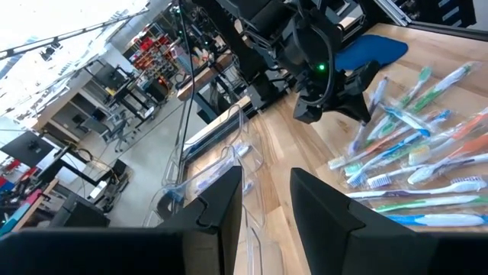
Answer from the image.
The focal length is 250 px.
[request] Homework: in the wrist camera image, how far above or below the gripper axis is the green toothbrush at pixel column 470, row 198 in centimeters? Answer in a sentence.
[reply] To line the gripper up with the green toothbrush at pixel column 470, row 198 in its own frame, it must move 10.2 centimetres down.
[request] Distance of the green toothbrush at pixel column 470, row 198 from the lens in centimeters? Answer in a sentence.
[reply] The camera sees the green toothbrush at pixel column 470, row 198 at a depth of 27.7 centimetres.
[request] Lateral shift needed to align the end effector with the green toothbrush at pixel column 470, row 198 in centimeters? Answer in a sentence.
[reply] To line the gripper up with the green toothbrush at pixel column 470, row 198, it needs to move 24.4 centimetres to the right.
